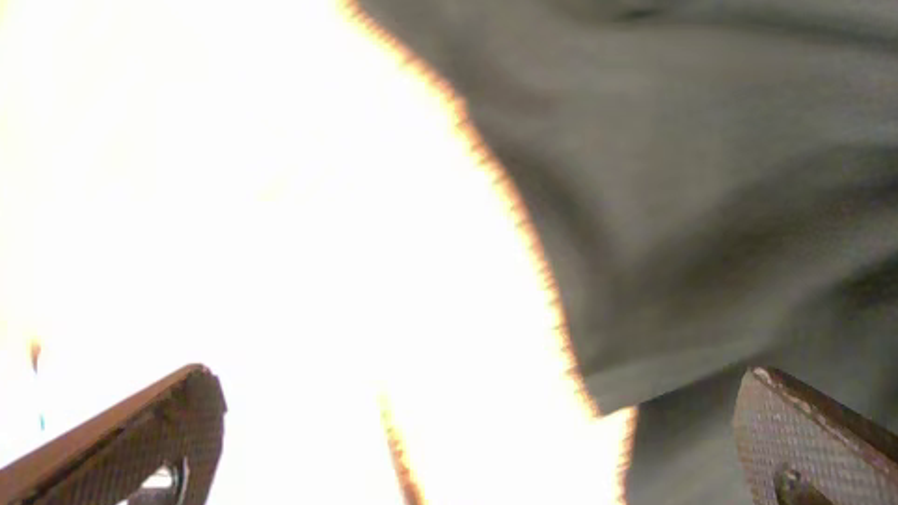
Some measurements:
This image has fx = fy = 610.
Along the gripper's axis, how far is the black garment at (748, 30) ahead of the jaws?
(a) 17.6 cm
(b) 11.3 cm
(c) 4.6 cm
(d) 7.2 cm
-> (b)
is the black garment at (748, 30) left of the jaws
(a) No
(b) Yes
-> (a)
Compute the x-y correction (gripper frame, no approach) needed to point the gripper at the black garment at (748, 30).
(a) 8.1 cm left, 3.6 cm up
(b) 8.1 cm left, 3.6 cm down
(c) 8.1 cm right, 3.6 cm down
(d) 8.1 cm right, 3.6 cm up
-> (d)
